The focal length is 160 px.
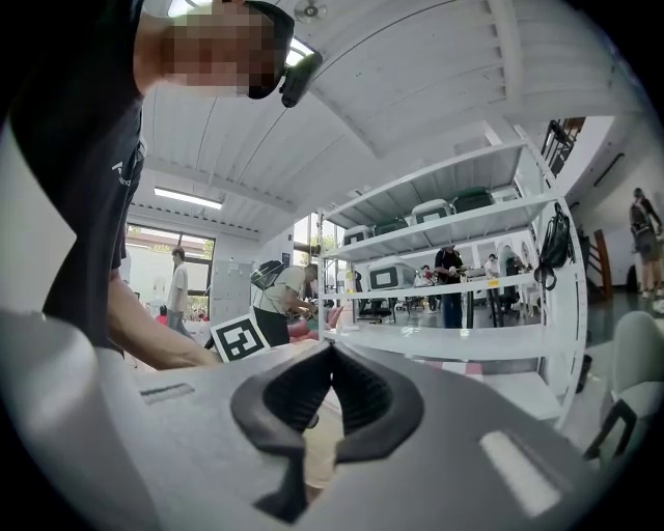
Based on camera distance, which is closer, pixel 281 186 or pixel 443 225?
pixel 443 225

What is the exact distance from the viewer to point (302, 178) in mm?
2526

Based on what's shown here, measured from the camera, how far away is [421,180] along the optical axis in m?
1.120

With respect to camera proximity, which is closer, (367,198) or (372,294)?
(372,294)

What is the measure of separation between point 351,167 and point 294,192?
1240mm

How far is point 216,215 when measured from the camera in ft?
11.248

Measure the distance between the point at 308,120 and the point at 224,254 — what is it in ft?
13.395

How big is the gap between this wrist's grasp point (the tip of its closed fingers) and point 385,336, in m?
1.350

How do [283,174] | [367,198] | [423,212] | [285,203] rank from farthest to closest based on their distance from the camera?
[285,203] → [283,174] → [367,198] → [423,212]

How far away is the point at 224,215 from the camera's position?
11.452ft

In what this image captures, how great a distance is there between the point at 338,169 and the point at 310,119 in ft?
3.116

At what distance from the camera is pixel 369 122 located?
1.522 meters

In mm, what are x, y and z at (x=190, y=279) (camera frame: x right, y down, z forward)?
(-3918, 427, 3401)

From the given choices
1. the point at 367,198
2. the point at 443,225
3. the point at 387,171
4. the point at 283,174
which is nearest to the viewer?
the point at 443,225

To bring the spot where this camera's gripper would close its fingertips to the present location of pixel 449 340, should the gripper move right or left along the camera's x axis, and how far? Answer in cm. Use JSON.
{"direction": "right", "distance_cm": 86.4}

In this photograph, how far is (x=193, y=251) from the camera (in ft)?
11.532

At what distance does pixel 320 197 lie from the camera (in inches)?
111.82

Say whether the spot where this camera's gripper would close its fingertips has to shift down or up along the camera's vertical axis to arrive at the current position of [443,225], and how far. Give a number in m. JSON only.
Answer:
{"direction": "up", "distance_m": 0.310}

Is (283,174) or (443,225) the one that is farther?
(283,174)

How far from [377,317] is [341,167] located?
2350 mm

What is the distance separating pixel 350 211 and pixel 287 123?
1.359 m

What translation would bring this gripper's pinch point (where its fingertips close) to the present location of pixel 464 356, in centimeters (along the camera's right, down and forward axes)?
(74.3, 46.8, 54.7)

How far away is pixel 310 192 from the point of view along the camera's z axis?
2.936 m

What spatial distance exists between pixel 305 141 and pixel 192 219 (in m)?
3.777

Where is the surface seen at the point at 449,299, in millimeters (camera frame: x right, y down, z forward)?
(1951, 593, 2249)

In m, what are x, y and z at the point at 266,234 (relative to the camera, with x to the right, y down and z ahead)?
(-2.052, -0.885, 4.511)

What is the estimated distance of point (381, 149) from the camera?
1.939 meters
